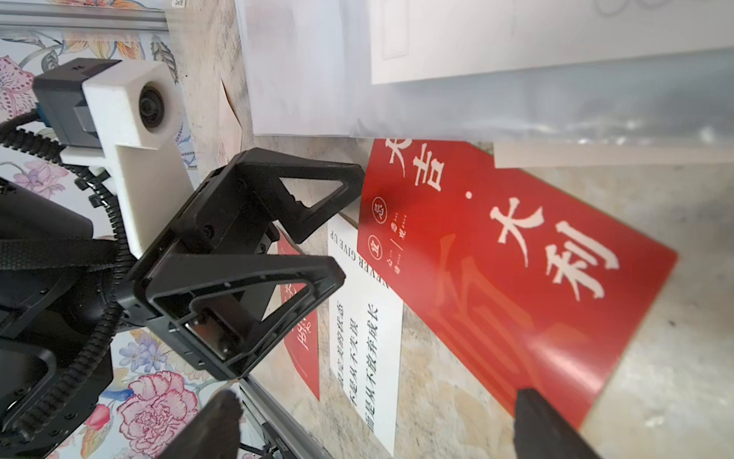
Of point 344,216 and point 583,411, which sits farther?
point 344,216

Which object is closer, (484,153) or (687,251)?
(687,251)

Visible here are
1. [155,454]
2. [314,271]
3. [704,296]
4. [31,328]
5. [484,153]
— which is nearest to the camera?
[704,296]

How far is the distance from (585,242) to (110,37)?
0.938m

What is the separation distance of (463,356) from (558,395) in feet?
0.157

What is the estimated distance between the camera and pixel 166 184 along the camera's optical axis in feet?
0.649

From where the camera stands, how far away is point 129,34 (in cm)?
76.4

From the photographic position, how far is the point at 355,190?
0.720 ft

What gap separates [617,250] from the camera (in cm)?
11.2

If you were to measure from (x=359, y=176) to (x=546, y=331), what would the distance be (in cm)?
12.1

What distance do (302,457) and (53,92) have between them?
447 mm

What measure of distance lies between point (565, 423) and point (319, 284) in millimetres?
111

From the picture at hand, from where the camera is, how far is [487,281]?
0.158 metres

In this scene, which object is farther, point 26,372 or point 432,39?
point 26,372

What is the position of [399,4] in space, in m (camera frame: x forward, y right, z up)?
(0.123, 0.011, 0.072)

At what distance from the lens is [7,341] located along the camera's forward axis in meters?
0.207

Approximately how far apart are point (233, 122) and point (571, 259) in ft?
1.395

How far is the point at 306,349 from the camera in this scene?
1.255 feet

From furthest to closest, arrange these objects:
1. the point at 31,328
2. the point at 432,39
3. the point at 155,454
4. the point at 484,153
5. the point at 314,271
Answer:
1. the point at 155,454
2. the point at 31,328
3. the point at 314,271
4. the point at 484,153
5. the point at 432,39

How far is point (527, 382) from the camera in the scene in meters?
0.153

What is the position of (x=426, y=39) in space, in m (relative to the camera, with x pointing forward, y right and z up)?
(0.119, 0.020, 0.058)

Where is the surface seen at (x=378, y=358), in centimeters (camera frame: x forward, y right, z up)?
(25.6, 0.8, -7.9)

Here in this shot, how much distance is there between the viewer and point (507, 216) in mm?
143
